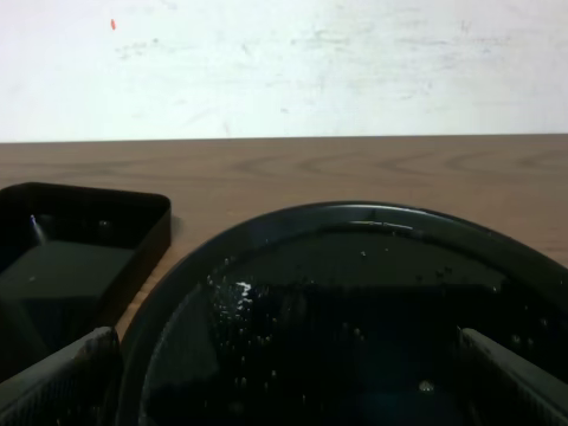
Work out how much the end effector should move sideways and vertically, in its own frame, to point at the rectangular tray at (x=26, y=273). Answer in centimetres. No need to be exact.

It's 24 centimetres to the left and 13 centimetres down in the gripper's frame.

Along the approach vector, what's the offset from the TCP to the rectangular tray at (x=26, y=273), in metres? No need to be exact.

0.22 metres more.

